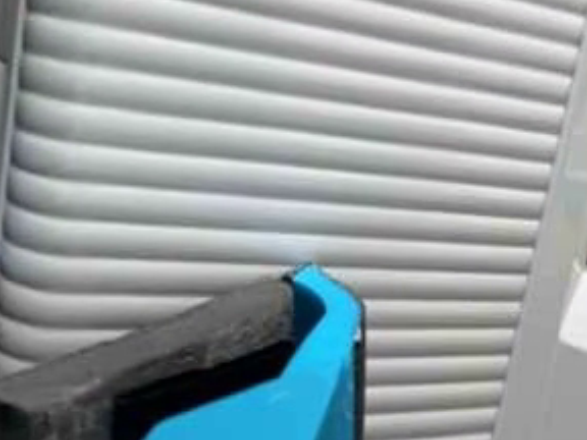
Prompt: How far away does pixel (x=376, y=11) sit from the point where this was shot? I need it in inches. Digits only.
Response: 7.4

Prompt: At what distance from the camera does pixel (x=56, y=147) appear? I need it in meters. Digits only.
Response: 0.172

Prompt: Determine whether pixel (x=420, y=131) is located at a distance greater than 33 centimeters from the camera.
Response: nope

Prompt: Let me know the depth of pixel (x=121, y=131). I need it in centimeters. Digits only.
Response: 17.4

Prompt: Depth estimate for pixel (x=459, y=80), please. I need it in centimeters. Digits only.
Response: 20.0

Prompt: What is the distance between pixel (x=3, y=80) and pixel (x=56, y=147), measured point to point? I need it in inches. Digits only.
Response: 0.7

